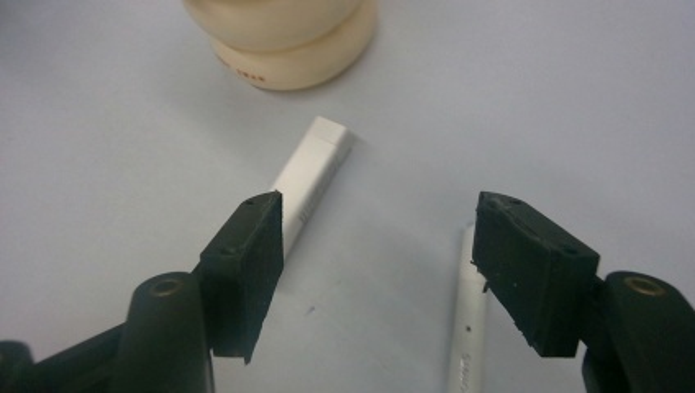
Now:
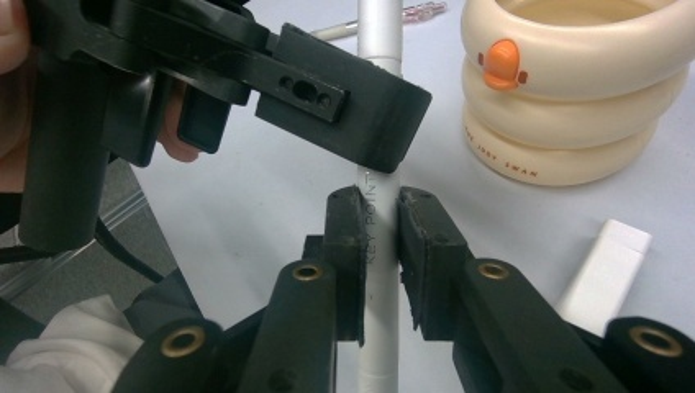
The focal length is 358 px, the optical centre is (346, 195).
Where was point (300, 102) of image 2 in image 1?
moved
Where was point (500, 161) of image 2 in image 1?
[233, 68]
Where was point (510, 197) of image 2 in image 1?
[258, 105]
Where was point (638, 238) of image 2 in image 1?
[335, 131]
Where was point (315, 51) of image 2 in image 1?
moved
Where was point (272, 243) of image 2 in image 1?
[27, 179]
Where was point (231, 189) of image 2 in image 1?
out of view
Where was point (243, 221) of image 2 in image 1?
out of view
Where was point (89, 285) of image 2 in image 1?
out of view
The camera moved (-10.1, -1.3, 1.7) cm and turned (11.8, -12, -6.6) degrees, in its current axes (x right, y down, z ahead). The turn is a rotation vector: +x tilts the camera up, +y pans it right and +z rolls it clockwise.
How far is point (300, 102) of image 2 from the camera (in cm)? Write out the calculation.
Same point in image 1: it moved, so can't triangulate
Depth by eye ≈ 8.8 cm
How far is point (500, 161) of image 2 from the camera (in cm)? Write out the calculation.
Same point in image 1: (233, 68)
Lens distortion: small
Corrected for the turn = (233, 68) rotated by (-11.8, 12, 6.6) degrees = (325, 143)
Shift in x = 325 - 500 = -175 px
Pixels from centre = 325 - 346 = -21 px
Depth = (focal length × move right - pixels from centre × move ahead) / shift = (358 × (-10.1) - (-21) × 1.7) / (-175) = (-3615.8 - (-35.7)) / (-175) = -3580.1 / (-175) = 20.5 cm
